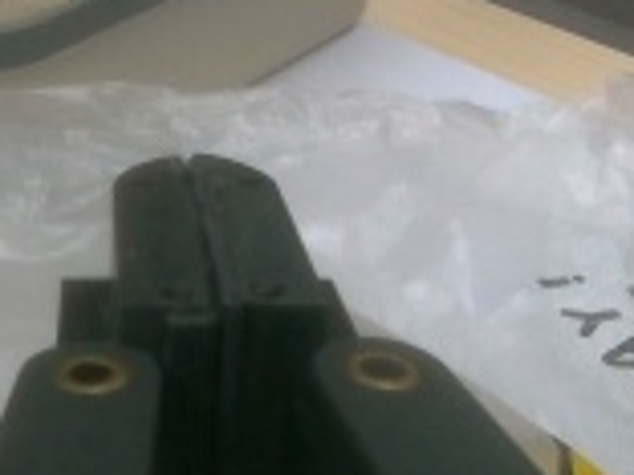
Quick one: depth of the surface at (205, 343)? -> 8 centimeters
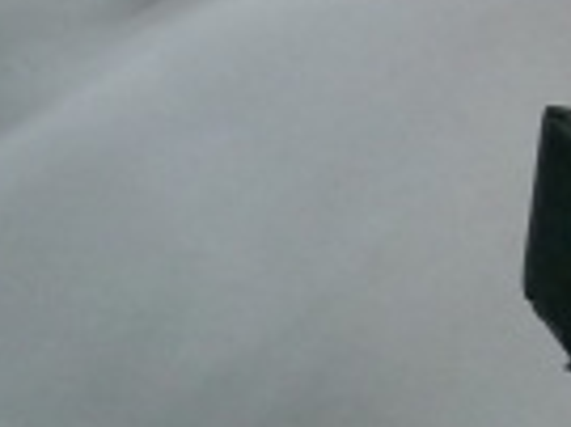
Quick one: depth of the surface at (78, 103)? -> 20 centimeters
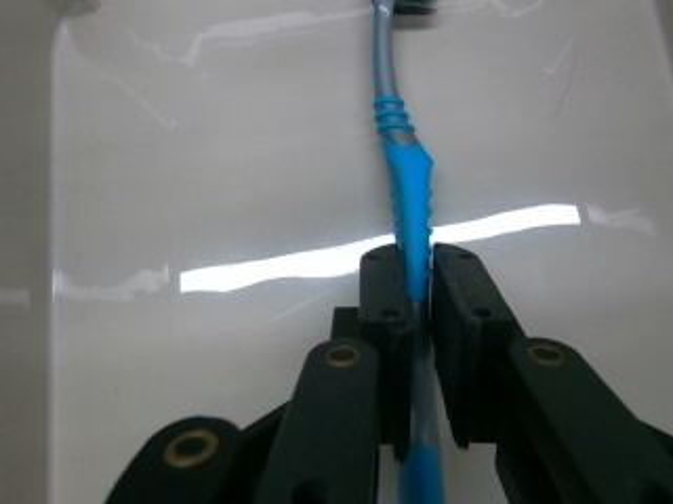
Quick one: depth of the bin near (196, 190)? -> 13 centimeters
